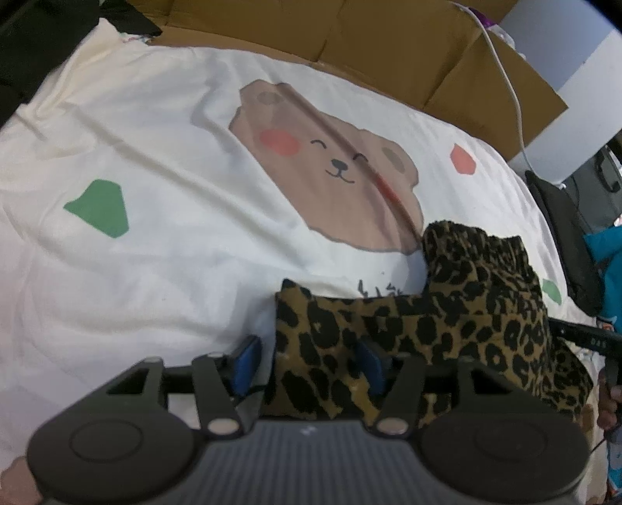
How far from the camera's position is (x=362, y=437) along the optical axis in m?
0.057

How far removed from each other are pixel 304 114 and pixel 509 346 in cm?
28.3

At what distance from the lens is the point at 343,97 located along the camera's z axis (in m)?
0.321

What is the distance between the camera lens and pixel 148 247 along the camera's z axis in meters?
0.162

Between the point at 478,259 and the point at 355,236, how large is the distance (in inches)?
4.18

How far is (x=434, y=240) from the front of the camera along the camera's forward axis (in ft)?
0.729

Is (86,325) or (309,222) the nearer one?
(86,325)

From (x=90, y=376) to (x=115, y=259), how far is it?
7.2 cm

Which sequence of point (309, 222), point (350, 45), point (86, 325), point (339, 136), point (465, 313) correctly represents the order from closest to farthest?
1. point (86, 325)
2. point (465, 313)
3. point (309, 222)
4. point (339, 136)
5. point (350, 45)

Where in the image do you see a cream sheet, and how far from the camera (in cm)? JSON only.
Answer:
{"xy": [163, 249], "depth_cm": 16.5}

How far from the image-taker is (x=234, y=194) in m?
0.198

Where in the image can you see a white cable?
[508, 80]

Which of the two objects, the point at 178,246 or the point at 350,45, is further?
the point at 350,45

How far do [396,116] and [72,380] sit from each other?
1.491ft

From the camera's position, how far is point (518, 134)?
1.333ft

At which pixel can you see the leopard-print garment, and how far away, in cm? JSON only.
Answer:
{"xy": [447, 322], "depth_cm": 16.5}

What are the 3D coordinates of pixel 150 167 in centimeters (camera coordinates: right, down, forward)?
(-11.5, -8.5, 18.2)

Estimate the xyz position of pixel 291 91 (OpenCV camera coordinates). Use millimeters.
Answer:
(-16, -212, 275)

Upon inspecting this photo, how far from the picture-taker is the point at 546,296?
1.029 ft

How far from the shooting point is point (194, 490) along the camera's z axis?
4.1 centimetres
